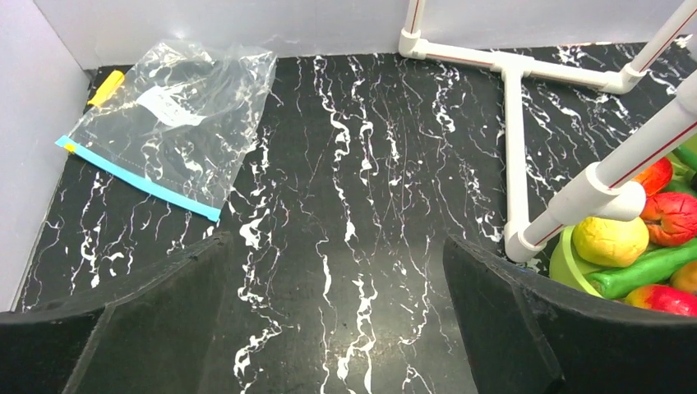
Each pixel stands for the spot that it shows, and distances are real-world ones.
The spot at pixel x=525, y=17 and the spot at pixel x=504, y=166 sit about 31 cm from each other.
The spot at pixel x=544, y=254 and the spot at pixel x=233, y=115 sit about 49 cm from each other.
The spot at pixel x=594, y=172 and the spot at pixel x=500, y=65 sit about 39 cm from each other.
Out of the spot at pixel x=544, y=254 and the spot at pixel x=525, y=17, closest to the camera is the spot at pixel x=544, y=254.
